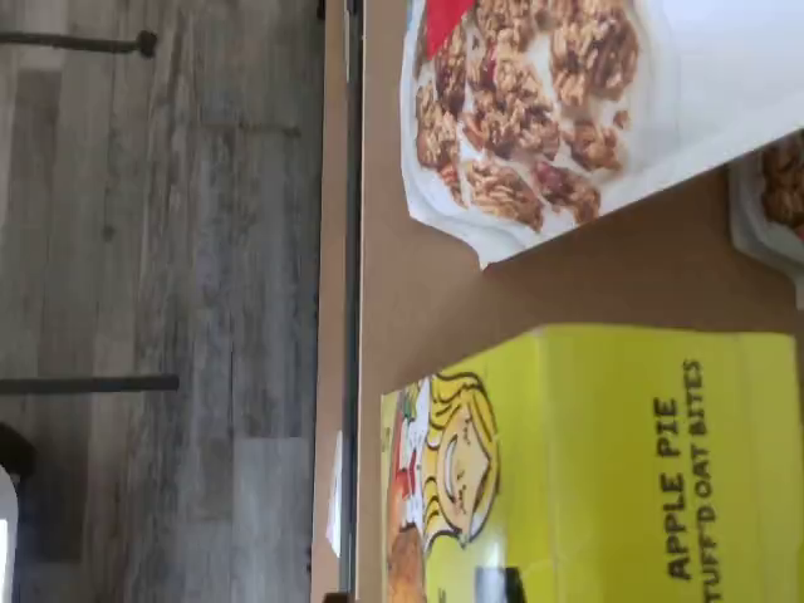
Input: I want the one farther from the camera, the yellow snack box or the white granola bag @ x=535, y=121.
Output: the white granola bag
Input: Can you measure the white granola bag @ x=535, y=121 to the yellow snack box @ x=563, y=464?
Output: 109 millimeters
